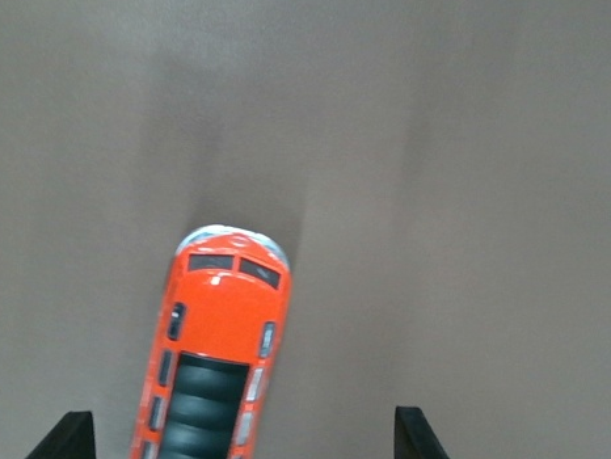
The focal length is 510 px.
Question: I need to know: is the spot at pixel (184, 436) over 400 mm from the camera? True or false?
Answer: false

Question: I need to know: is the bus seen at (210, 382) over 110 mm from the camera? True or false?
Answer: true

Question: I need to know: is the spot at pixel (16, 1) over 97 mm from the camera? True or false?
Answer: true

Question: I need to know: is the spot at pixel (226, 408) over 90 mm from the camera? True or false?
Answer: true

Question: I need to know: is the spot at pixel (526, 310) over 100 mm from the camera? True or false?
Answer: true

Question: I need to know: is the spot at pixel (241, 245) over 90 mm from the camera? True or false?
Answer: true

